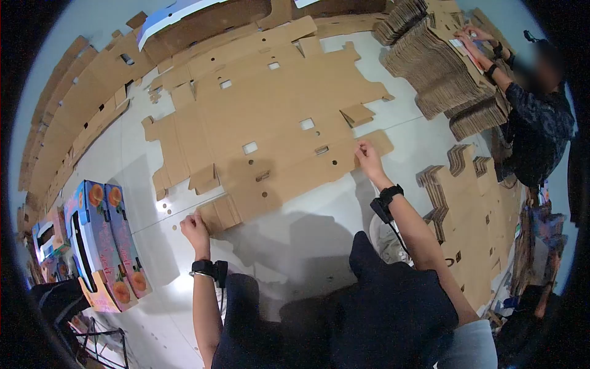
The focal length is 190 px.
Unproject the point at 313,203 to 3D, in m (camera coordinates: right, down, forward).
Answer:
(0.044, 0.059, 0.484)

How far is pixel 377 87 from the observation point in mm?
560

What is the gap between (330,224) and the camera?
0.488 m

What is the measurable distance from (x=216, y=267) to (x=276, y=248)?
6.47 inches

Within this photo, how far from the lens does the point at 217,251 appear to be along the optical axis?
46.3cm

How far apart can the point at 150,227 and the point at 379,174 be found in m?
0.673

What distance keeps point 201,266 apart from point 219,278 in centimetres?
5.2

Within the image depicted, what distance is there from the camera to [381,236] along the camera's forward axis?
0.443 metres

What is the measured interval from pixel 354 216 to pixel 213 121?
503 millimetres

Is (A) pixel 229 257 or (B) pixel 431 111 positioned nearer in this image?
(A) pixel 229 257

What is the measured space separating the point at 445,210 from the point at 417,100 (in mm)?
422

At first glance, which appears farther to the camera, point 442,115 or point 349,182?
point 442,115

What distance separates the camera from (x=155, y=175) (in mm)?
459

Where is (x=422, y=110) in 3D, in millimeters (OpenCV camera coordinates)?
(481, -266, 561)

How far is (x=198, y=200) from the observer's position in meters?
0.482

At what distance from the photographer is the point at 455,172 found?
0.480 meters

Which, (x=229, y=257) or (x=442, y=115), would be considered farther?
(x=442, y=115)

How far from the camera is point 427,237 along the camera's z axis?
26.7 cm

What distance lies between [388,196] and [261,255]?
1.155ft

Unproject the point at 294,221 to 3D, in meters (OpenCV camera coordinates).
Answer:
(-0.004, 0.106, 0.478)

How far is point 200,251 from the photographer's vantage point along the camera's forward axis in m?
0.367
